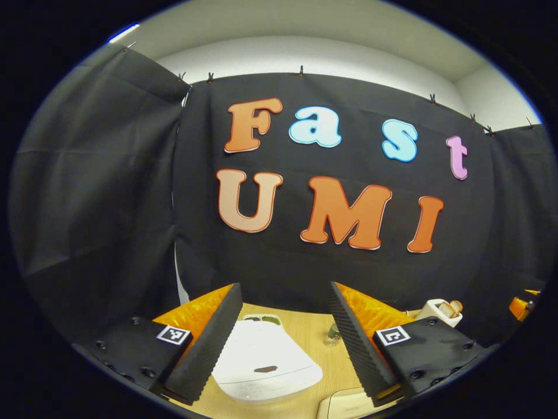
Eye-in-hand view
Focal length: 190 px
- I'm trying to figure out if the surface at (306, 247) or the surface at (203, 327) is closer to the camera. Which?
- The surface at (203, 327)
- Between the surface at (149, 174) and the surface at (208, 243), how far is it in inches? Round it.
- 15 inches
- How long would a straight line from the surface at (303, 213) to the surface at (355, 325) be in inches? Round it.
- 19 inches
